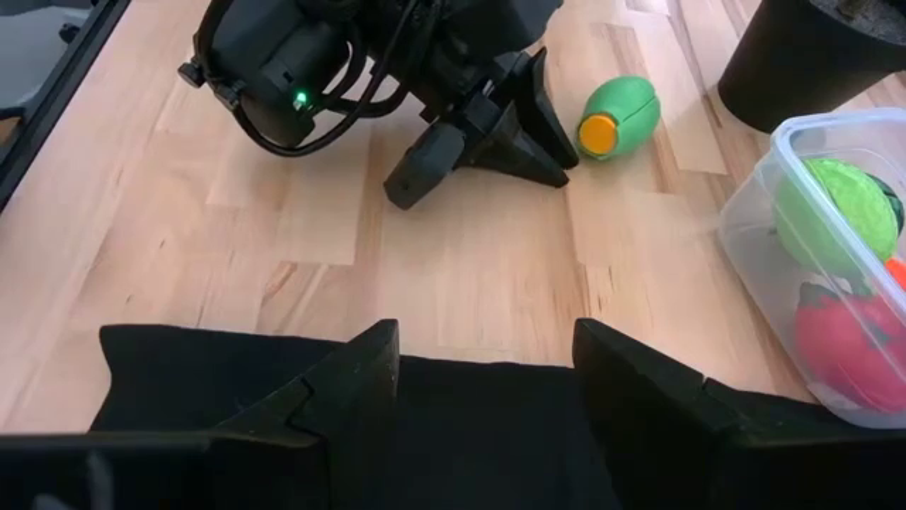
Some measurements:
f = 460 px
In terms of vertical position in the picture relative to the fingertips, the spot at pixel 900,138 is further up.
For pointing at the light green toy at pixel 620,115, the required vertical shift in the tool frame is up.
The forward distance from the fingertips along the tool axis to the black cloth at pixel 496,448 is 7.7 cm.
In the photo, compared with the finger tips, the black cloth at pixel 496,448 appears lower.
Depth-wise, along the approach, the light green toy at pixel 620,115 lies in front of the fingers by 22.8 cm.
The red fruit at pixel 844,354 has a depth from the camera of 24.1 cm.
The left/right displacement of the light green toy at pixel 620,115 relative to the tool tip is 10.3 cm right.
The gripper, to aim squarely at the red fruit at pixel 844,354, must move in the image down.
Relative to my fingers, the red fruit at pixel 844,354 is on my right.
